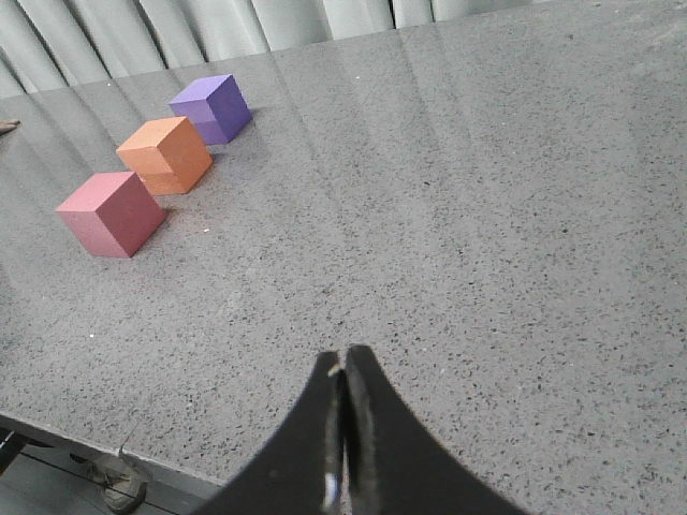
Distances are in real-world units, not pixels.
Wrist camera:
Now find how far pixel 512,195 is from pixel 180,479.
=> 0.286 m.
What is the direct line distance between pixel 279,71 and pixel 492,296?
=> 0.580 m.
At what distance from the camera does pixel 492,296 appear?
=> 0.319 m.
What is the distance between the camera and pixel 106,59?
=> 1.059 m.
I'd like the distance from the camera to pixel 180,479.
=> 0.308 m.
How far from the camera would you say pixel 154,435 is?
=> 0.334 m.
